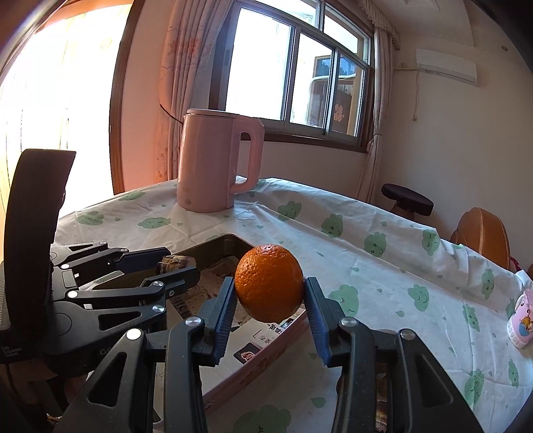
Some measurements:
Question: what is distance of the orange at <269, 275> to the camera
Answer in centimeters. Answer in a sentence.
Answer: It's about 10.1 cm away.

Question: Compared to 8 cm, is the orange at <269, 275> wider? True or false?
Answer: False.

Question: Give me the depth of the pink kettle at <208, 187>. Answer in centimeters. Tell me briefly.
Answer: 40.3 cm, roughly.

